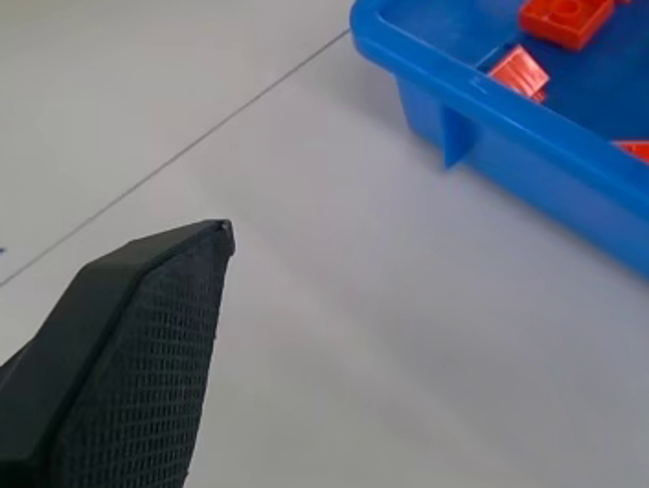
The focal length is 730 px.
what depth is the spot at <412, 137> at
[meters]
0.273 m.
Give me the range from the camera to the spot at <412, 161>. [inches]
10.5 in.
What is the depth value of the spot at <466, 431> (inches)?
8.2 in.
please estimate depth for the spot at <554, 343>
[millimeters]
217 mm.
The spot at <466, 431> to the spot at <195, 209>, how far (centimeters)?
12.8 cm.
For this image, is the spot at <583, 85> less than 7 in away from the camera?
No.
